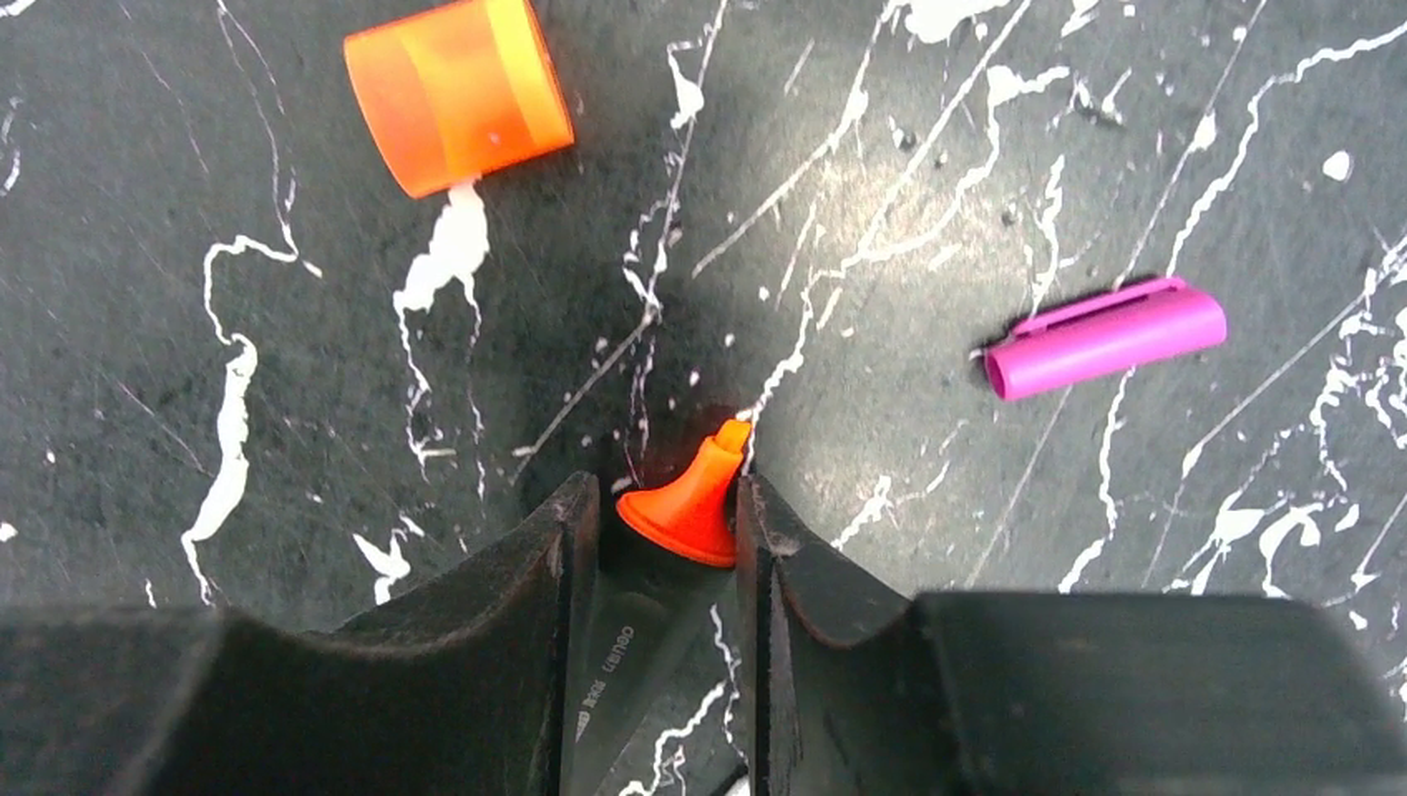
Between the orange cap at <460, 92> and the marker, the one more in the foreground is the orange cap.
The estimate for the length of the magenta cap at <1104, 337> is four centimetres.
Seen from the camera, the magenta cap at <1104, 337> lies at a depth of thirteen centimetres.
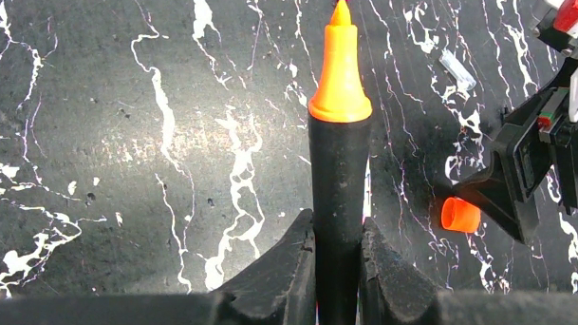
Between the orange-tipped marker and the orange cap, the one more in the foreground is the orange-tipped marker.
